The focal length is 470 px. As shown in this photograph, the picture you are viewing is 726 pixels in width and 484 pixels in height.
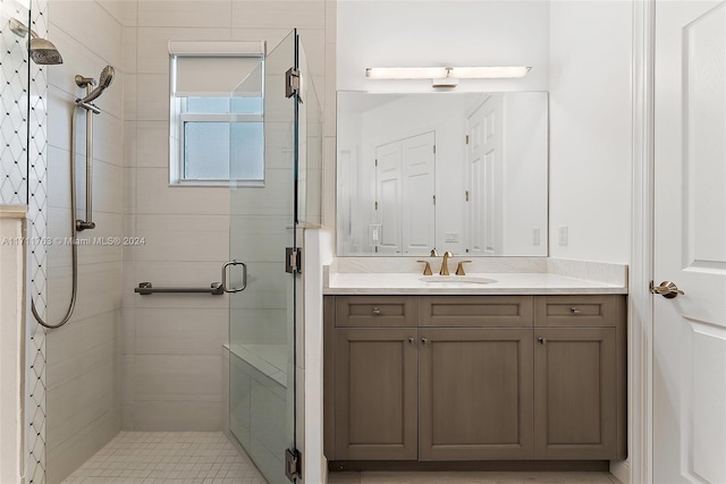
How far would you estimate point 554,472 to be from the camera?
216 cm

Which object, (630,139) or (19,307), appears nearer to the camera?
(19,307)

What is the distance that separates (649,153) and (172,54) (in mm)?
2446

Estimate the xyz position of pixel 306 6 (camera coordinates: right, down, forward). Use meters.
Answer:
(-0.32, -1.34, 2.67)

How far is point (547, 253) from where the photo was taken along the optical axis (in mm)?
2707

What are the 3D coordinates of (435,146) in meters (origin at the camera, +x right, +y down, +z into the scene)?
(0.42, -0.55, 2.72)

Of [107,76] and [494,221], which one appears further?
[494,221]

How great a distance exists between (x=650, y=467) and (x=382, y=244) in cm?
160

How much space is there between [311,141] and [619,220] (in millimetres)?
1407

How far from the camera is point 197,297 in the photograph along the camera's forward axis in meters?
2.65

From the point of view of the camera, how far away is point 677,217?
1751 mm

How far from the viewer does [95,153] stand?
7.77ft

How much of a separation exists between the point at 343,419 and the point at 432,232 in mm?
1168

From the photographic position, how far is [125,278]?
104 inches

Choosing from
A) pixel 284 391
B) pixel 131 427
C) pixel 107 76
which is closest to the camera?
pixel 284 391

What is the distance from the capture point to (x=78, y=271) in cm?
223

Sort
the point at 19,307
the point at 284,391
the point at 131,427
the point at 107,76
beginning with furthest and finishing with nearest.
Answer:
the point at 131,427
the point at 107,76
the point at 284,391
the point at 19,307

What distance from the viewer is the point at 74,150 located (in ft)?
7.07

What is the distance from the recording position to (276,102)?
1.81m

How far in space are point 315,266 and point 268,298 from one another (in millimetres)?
239

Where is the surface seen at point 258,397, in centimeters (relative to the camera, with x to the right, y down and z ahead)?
(-44, 65, 196)

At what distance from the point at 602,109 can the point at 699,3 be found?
23.1 inches

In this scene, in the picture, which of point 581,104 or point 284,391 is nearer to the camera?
point 284,391
